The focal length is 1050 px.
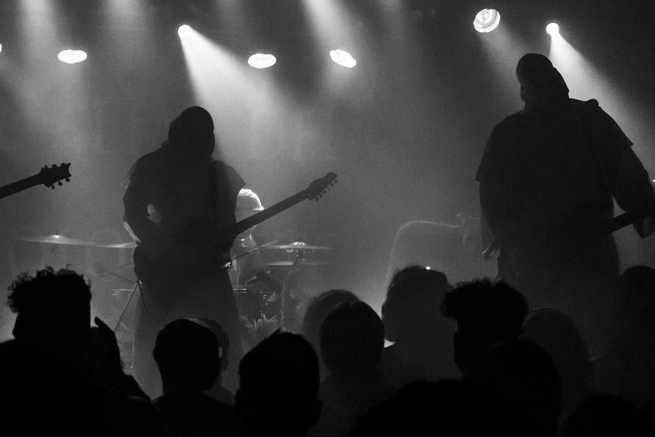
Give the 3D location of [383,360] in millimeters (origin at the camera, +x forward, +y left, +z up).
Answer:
(4292, -224, -571)

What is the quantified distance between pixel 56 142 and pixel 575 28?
19.6 feet

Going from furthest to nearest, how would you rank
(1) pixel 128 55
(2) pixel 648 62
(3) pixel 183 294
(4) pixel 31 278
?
(1) pixel 128 55, (2) pixel 648 62, (3) pixel 183 294, (4) pixel 31 278

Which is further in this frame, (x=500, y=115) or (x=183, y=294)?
(x=500, y=115)

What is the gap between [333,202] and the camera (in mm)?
13282

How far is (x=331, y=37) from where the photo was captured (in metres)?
12.3

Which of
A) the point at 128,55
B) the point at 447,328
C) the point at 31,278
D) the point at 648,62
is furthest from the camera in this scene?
the point at 128,55

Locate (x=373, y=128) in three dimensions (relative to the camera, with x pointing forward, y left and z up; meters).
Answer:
(12.93, -0.56, 1.10)

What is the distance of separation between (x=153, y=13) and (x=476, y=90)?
376 cm

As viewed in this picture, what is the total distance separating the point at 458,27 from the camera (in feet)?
38.1

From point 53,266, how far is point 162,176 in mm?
5128

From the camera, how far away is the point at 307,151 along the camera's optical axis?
13.1 metres

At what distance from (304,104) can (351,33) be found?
1.14 m

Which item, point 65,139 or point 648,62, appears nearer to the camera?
point 648,62

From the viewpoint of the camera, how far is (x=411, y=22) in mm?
11996

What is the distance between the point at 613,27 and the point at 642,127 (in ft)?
3.33

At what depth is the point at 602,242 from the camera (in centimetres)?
593

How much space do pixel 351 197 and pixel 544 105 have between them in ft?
23.3

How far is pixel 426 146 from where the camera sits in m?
12.8

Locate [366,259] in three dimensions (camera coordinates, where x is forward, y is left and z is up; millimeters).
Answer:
(13368, -489, -520)

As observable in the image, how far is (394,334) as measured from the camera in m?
4.67

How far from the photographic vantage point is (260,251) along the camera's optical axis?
31.9ft
